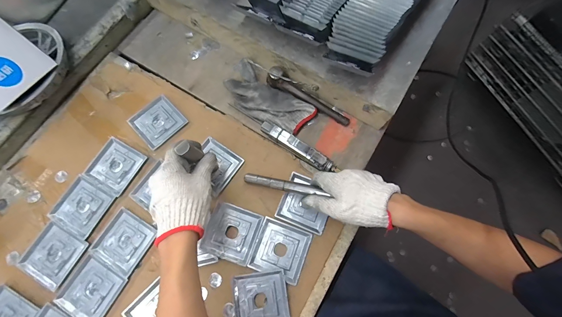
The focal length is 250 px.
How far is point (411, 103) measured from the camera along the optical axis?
129.8cm

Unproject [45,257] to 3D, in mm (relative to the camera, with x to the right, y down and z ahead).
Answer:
(-415, 174, 441)

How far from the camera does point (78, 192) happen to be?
1.550 ft

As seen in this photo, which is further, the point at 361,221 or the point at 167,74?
the point at 167,74

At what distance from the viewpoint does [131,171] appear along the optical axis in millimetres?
487

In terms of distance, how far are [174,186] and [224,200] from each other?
12.6cm

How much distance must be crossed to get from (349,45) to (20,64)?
564mm

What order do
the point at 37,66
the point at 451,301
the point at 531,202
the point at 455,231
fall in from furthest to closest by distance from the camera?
the point at 531,202 → the point at 451,301 → the point at 37,66 → the point at 455,231

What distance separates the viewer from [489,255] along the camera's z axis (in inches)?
12.73

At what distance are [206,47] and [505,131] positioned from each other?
1.296 m

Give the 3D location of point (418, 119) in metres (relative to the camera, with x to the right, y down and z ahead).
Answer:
(0.709, -0.203, 1.292)

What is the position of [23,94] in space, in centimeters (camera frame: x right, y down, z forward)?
(-47.0, -11.7, 45.6)

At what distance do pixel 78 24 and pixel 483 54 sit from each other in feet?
4.918

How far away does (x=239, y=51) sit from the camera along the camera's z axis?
0.538 metres

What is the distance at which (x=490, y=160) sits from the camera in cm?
116.5

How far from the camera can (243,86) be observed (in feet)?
1.709

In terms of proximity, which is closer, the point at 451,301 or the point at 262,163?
the point at 262,163

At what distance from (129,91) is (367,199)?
520mm

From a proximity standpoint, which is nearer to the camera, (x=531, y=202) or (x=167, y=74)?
(x=167, y=74)

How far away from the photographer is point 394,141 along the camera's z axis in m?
1.226

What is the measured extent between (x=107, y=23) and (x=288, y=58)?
16.58 inches

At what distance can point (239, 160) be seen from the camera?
0.489 meters

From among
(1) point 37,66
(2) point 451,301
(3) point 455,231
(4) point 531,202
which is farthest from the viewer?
(4) point 531,202
